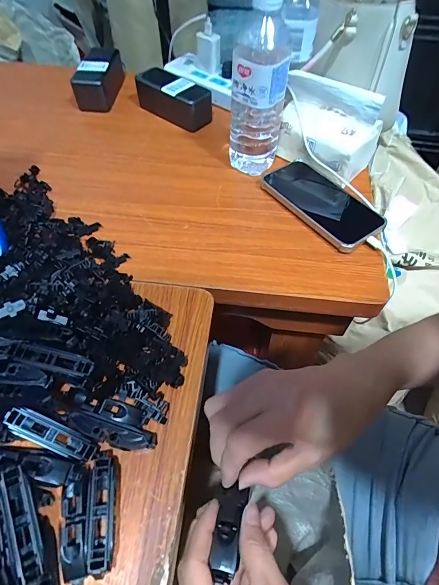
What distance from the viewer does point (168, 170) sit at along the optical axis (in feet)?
1.733

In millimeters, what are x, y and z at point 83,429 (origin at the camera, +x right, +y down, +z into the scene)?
(-115, 116, 298)

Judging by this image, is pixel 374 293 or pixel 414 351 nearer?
pixel 414 351

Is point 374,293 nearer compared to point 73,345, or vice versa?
point 73,345

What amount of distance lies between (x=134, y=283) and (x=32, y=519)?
235 millimetres

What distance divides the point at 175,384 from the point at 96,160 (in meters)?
0.379

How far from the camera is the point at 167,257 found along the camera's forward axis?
1.423 ft

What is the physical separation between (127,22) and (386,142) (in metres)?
1.104

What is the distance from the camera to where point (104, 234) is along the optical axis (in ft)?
1.464

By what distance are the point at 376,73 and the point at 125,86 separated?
447mm

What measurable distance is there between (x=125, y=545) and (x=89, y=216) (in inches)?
14.45

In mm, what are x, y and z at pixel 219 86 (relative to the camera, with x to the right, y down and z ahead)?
(1, -347, 604)

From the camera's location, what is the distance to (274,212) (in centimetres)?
48.1

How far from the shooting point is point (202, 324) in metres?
0.379

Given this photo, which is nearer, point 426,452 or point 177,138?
point 426,452

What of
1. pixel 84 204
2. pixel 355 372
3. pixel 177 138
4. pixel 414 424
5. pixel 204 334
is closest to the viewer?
pixel 355 372

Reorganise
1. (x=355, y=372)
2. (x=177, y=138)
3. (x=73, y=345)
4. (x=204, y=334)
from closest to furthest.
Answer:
(x=355, y=372)
(x=73, y=345)
(x=204, y=334)
(x=177, y=138)

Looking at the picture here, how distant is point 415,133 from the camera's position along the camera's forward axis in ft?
3.655

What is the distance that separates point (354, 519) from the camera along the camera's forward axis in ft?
1.282

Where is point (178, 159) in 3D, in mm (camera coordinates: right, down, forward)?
(-62, -201, 542)

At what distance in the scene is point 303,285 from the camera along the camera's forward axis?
16.05 inches

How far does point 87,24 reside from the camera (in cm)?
133.9

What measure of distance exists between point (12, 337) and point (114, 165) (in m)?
0.310
